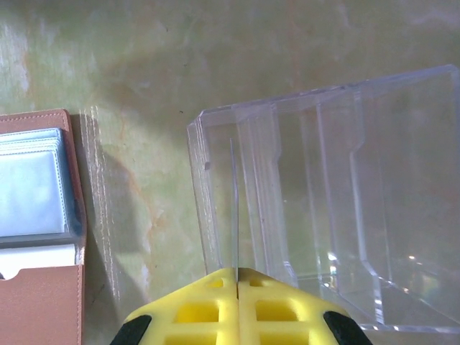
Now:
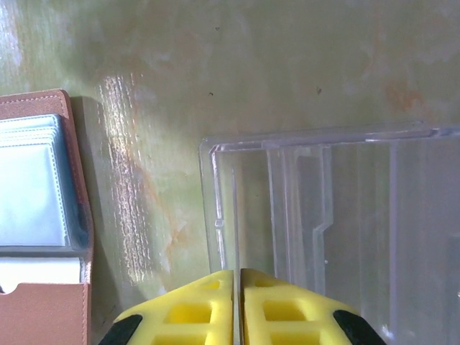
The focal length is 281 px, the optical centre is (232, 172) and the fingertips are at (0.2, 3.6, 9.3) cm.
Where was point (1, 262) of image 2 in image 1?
[2, 253]
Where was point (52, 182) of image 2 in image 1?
[55, 180]
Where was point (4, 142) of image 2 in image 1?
[11, 150]
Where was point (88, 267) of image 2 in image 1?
[82, 252]
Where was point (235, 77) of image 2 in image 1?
[198, 99]
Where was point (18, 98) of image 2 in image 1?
[26, 115]
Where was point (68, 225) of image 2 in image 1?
[67, 215]
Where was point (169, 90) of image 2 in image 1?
[149, 109]
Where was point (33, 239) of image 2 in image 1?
[34, 229]
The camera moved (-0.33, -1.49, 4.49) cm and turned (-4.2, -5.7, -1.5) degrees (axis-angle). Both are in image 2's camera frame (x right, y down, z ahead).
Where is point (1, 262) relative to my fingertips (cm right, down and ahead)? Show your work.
In image 1: (2, 253)
Lens distortion: small
Without the rotation = (2, 253) rotated by (4.2, 5.7, 1.5) degrees = (47, 221)
Parallax in x = 47 − 1 = 46 px
Pixels from centre = 47 − 232 = -185 px
Depth = (focal length × move right − pixels from centre × move ahead) / parallax = (281 × (-0.33) − (-185) × 4.49) / 46 = (-92.73 − (-830.65)) / 46 = 737.92 / 46 = 16.0 cm
Right of the camera ≈ -13.3 cm
Down from the camera ≈ 5.2 cm
Offset = (right, down, depth) − fingertips = (-13.3, 5.2, 16.0) − (0.2, 3.6, 9.3) = (-13.5, 1.6, 6.7) cm
Is that point where the fingertips would close? no
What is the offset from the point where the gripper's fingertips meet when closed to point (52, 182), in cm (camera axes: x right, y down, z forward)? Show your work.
In image 1: (55, 180)
Lens distortion: small
Without the rotation = (55, 180) rotated by (4.2, 5.7, 1.5) degrees = (92, 155)
Parallax in x = 92 − 52 = 40 px
Pixels from centre = 92 − 232 = -140 px
Depth = (focal length × move right − pixels from centre × move ahead) / parallax = (281 × (-0.33) − (-140) × 4.49) / 40 = (-92.73 − (-628.6)) / 40 = 535.87 / 40 = 13.4 cm
Right of the camera = (x − centre x) × depth / focal length = (52 − 232) × 13.4 / 281 = -8.6 cm
Down from the camera = (y − centre y) × depth / focal length = (182 − 172) × 13.4 / 281 = 0.5 cm
Offset = (right, down, depth) − fingertips = (-8.6, 0.5, 13.4) − (0.2, 3.6, 9.3) = (-8.8, -3.1, 4.1) cm
Is that point where the fingertips would close? no
